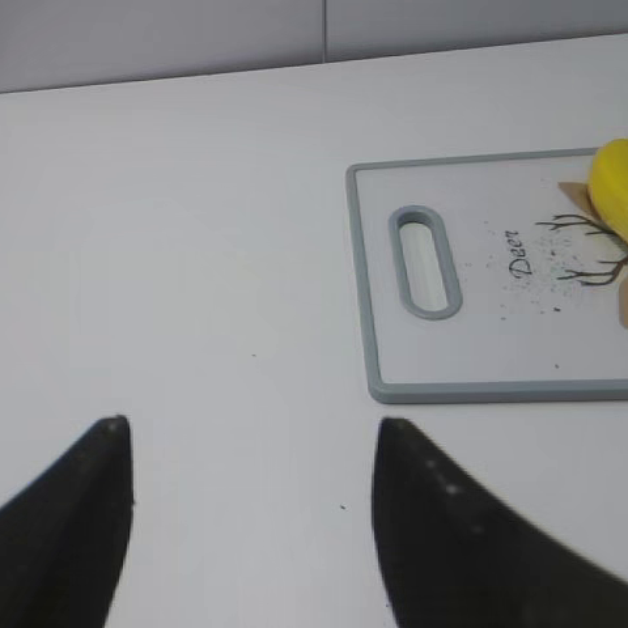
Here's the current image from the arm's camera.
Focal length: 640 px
To approach the banana, should a gripper at the image's centre head left or right in the picture?
Answer: right
After a vertical cut through the gripper's center, which piece, left or right, should I keep to hold on to the banana?
Answer: right
